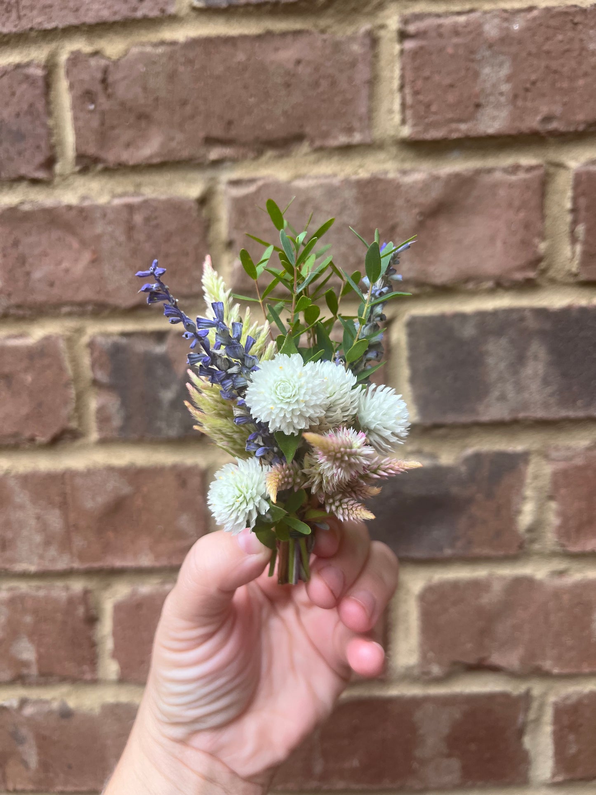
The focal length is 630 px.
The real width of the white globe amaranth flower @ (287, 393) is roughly 28 mm.
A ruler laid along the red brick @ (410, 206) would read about 166 mm.
